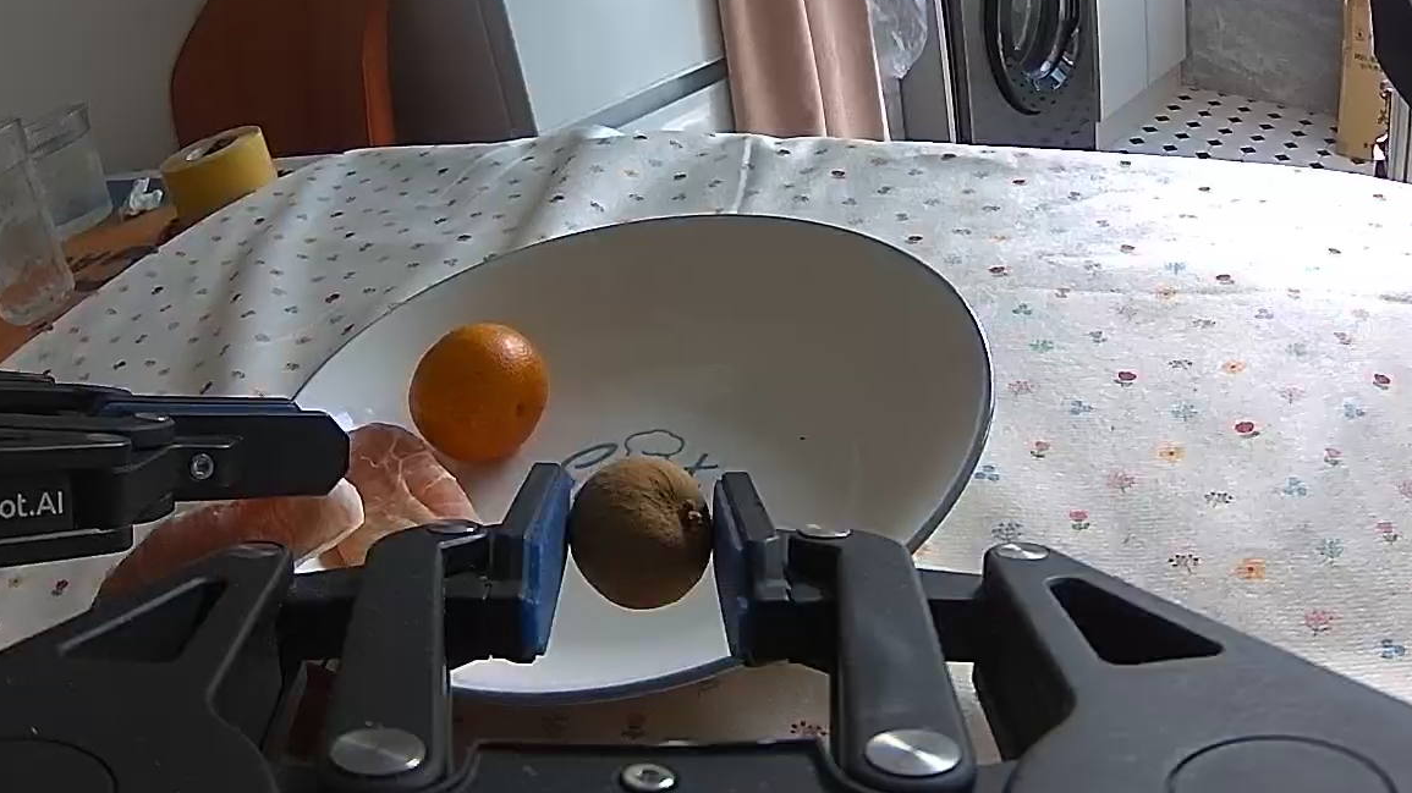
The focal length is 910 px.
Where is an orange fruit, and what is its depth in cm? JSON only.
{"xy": [481, 387], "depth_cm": 26.7}
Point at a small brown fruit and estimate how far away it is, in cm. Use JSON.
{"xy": [636, 524], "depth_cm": 11.8}
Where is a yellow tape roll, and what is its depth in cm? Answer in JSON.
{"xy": [215, 172], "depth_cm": 56.9}
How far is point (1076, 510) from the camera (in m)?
0.217
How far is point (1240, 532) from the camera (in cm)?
19.0
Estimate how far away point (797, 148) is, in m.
0.482
